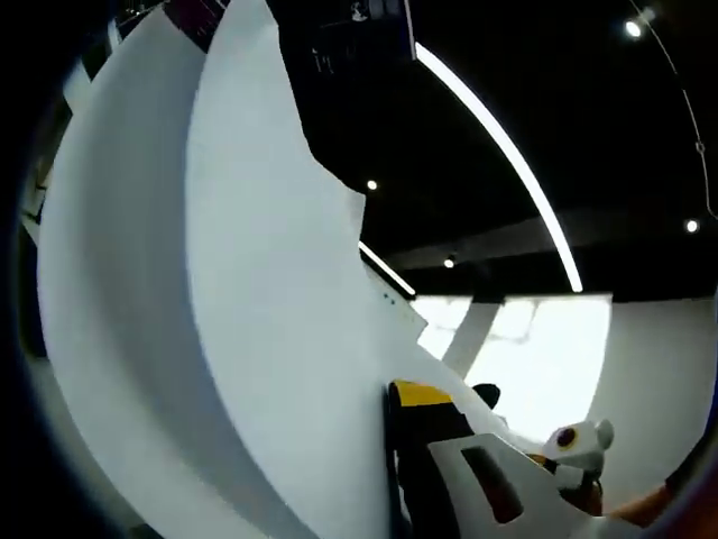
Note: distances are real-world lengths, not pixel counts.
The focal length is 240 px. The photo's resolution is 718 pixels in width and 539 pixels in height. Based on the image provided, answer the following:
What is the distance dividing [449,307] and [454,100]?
335.4 centimetres

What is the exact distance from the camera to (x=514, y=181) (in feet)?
6.304

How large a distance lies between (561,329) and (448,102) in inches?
108.20

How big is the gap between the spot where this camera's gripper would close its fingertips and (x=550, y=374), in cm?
279.4

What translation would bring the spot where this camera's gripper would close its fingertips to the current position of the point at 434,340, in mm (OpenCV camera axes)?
(948, 1121, 3651)

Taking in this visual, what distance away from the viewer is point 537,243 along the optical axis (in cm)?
223.2

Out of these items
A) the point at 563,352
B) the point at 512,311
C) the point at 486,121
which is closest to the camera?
the point at 486,121

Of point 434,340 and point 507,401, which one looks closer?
point 507,401

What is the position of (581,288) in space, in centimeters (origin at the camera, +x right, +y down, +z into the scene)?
(213.4, 18.1, 179.5)

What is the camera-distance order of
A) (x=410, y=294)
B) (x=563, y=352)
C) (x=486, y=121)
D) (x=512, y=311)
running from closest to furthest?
(x=486, y=121), (x=563, y=352), (x=512, y=311), (x=410, y=294)

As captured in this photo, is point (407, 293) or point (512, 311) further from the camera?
point (407, 293)

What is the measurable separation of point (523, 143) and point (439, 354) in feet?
10.142

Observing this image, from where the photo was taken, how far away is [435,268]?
4057mm

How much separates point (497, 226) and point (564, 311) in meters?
1.410

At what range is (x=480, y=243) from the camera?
9.310 feet

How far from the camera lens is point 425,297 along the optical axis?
4954 millimetres

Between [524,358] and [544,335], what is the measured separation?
1.264 ft

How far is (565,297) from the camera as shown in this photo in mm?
2352

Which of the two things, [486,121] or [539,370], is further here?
[539,370]

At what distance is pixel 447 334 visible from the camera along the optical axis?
3655mm

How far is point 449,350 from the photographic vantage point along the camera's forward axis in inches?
132.30

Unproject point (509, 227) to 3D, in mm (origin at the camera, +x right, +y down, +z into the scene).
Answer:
(1486, -490, 2352)

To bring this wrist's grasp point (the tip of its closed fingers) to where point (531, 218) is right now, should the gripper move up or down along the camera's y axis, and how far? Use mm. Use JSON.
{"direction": "up", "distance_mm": 597}

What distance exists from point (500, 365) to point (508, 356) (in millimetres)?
150

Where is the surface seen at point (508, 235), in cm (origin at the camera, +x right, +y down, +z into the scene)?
(152.1, -41.4, 244.4)

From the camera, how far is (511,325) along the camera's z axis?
282.6cm
